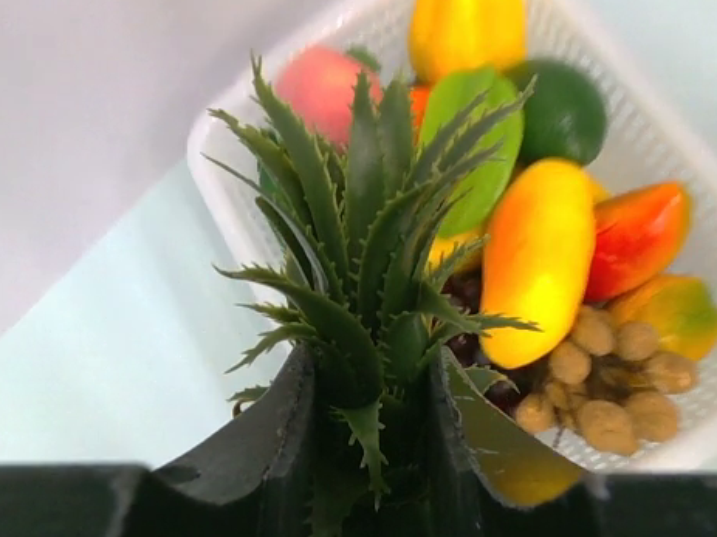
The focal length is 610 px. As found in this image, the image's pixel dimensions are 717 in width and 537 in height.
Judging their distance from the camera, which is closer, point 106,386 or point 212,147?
point 212,147

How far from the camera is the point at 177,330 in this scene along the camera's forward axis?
0.516m

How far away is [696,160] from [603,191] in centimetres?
8.0

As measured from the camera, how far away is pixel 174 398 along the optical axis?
0.505 m

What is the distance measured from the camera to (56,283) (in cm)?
56.0

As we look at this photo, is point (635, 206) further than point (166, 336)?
No

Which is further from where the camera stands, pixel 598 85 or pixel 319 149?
pixel 598 85

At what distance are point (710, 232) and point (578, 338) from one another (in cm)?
10.6

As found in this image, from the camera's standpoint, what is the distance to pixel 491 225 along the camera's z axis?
339 millimetres

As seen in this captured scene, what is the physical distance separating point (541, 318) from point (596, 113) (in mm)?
134

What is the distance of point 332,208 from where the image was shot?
0.383 ft

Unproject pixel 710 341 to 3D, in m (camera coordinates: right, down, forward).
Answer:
(0.210, 0.043, 0.352)

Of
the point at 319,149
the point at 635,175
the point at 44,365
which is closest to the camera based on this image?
the point at 319,149

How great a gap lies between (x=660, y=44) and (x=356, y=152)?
0.431 m

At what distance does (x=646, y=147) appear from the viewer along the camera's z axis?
358mm

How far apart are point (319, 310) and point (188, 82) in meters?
0.426

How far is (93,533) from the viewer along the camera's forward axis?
1.38 inches

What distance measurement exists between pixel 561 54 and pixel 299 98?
0.169 meters

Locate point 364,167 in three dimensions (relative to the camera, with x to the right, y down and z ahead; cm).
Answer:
(0.1, -2.0, 11.7)

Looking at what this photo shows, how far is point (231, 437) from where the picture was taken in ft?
0.296

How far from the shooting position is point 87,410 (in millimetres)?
524

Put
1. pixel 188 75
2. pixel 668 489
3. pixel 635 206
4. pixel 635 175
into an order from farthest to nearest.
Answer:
pixel 188 75
pixel 635 175
pixel 635 206
pixel 668 489

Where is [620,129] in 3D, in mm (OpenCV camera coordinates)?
(162, -87, 371)
